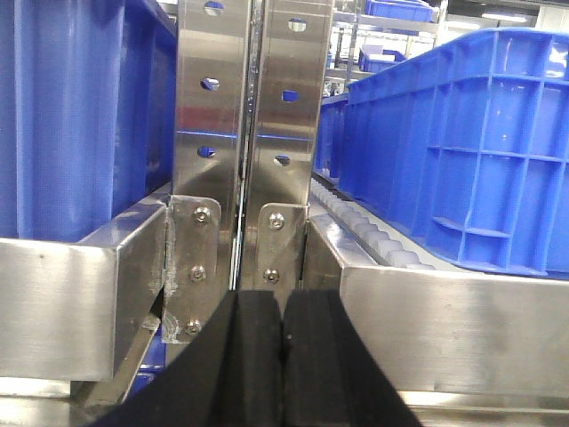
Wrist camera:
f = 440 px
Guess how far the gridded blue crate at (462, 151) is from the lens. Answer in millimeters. 301 millimeters.
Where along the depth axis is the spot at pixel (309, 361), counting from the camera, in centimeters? 8.0 centimeters.
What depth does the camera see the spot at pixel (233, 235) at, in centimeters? 33.0 centimeters.
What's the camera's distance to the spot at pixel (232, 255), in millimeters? 335 millimeters.
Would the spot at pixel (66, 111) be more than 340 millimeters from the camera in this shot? No.
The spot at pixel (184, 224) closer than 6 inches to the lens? No.
